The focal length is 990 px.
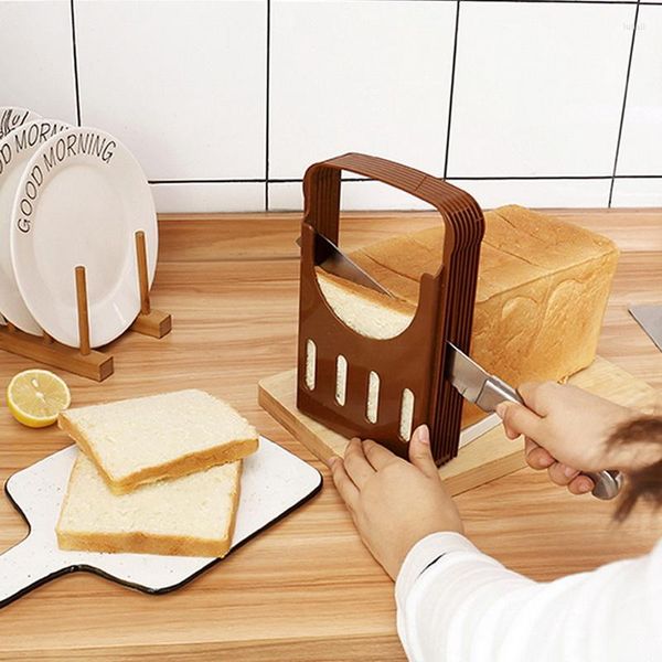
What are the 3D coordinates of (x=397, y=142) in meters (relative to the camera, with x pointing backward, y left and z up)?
(-1.39, -0.09, 0.26)

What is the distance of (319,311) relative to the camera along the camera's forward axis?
0.95 m

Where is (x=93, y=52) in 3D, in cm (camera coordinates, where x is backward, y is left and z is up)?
(-128, 31, 36)

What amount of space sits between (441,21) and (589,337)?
19.8 inches

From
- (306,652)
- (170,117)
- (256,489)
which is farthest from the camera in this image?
(170,117)

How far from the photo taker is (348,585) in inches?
32.1

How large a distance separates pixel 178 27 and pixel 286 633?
32.7 inches

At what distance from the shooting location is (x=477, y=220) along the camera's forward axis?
2.79 feet

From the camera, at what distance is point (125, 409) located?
3.14 ft

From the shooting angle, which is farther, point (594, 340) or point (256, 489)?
point (594, 340)

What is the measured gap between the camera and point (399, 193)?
1.43 m

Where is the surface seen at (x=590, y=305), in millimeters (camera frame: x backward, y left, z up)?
(-1071, -280, 28)

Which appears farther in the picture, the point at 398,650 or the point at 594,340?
the point at 594,340

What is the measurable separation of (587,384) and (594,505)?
197mm

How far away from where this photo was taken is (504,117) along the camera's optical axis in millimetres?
1403

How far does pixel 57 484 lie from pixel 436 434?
35cm

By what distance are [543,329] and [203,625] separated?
18.5 inches

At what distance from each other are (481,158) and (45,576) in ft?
2.91

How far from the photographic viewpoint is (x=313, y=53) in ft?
4.34

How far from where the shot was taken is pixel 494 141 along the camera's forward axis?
4.64 ft

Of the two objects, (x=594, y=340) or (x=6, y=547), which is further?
(x=594, y=340)

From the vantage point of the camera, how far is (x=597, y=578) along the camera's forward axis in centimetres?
61

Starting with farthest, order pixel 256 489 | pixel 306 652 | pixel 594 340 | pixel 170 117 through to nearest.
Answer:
pixel 170 117, pixel 594 340, pixel 256 489, pixel 306 652
